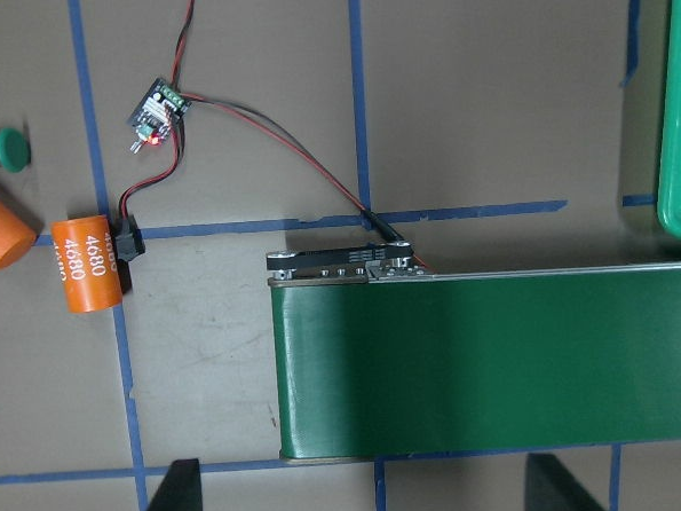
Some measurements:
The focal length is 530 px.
**If the orange cylinder located at (84, 245) slid straight away from the gripper, which way would it move across this image, right or left?**
Left.

**Which side should I shove the orange cylinder located at (84, 245) from, right or left, so it slides out of the frame across the more distant side edge?**
Left.

**Should the gripper head right in the camera's view if it wants to get sideways closer to the green cap located at (10, 146)?**
No.

